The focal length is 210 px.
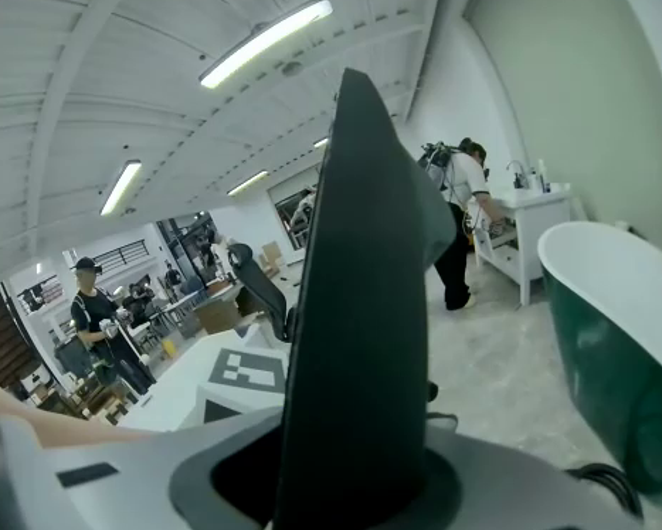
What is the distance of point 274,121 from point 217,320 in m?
3.185

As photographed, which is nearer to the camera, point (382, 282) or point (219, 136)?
point (382, 282)

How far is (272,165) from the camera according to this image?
4367 mm

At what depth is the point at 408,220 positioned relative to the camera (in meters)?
0.075

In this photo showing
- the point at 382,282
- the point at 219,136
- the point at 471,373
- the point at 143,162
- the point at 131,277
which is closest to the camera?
the point at 382,282

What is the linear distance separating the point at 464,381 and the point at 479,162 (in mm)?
1525

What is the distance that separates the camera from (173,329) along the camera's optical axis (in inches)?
155.52

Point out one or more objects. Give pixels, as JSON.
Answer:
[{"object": "green bathtub", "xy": [647, 359]}]

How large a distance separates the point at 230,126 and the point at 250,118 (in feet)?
1.020

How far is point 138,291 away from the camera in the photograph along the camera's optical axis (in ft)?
12.368

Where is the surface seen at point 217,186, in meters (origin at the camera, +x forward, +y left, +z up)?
(4.371, 2.478, 1.810)

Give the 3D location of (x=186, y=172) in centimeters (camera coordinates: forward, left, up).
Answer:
(327.0, 250.4, 171.9)

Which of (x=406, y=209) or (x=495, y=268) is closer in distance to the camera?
(x=406, y=209)

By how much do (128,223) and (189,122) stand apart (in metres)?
2.676

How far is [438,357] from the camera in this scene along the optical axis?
122.2 cm

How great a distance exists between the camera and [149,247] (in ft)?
13.941

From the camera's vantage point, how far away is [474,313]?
1.472m

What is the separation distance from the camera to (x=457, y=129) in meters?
2.573
